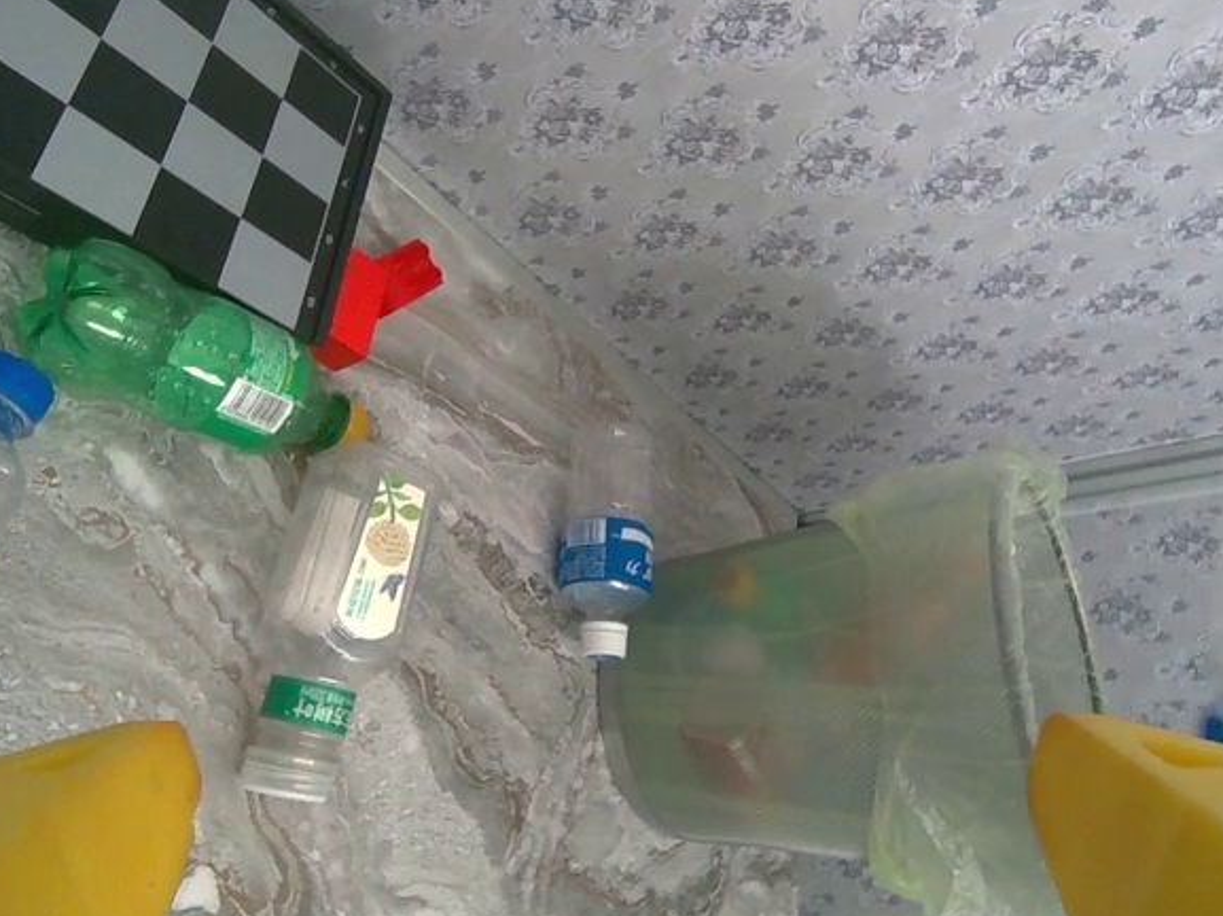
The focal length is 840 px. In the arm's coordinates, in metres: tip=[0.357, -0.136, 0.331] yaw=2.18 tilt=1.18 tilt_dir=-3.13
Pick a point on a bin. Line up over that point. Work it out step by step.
Bin: pixel (863, 685)
Where the gripper would land: left of the image
Gap right in the image ≈ 0.392 m
Gap up in the image ≈ 0.067 m
Image right, in the arm's axes = (cos(yaw), sin(yaw)) = (cos(2.18), sin(2.18)) = (-0.572, 0.820)
Image up, in the arm's axes = (-sin(yaw), cos(yaw)) = (-0.820, -0.572)
Move = gap right × image right + gap up × image up = 0.392 × (-0.572, 0.820) + 0.067 × (-0.820, -0.572) = (-0.279, 0.283) m
New position = tip + move = (0.357, -0.136) + (-0.279, 0.283) = (0.078, 0.147) m
Length of the move = √((-0.279)² + 0.283²) = 0.397 m
Lined up already (within 0.02 m)? 0.397 ≥ 0.02, so no
